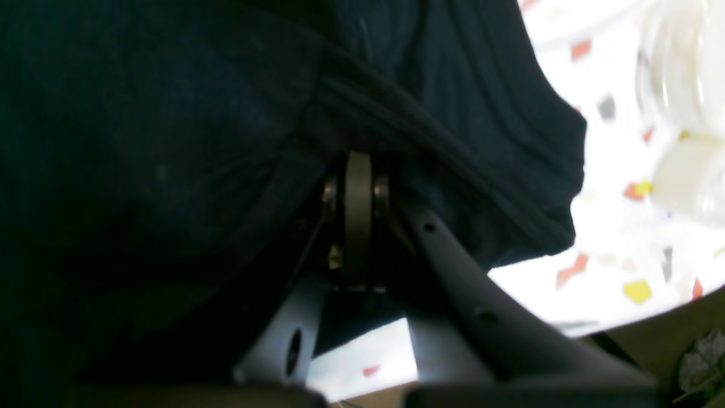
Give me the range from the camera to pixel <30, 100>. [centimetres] Pixel <30, 100> sits about 8.6 centimetres away.
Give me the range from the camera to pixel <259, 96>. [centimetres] Pixel <259, 96> sits about 9.4 centimetres away.
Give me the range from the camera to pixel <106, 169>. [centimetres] Pixel <106, 169> sits about 9.4 centimetres away.
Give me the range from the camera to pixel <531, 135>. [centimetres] Pixel <531, 135> sits about 10.7 centimetres away.
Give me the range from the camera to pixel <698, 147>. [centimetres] Pixel <698, 147> sits about 11.9 centimetres away.
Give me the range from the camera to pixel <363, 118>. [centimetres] Pixel <363, 118> sits about 9.9 centimetres away.
